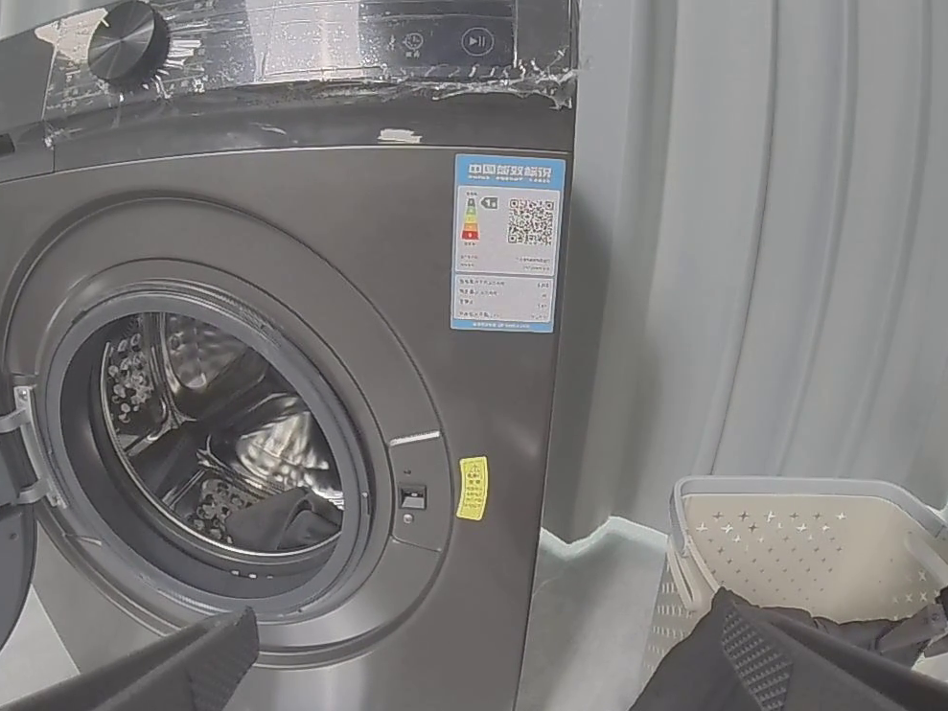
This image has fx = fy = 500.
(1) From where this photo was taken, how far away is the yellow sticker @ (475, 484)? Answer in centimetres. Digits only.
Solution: 36.1
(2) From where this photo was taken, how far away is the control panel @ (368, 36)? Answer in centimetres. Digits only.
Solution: 25.9
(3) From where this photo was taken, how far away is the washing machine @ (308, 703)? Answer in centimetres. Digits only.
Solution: 46.5
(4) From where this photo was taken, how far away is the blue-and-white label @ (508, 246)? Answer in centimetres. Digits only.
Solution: 30.3
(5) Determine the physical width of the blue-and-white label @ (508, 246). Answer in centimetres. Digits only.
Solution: 6.5
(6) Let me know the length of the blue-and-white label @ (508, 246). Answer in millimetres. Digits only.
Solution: 109
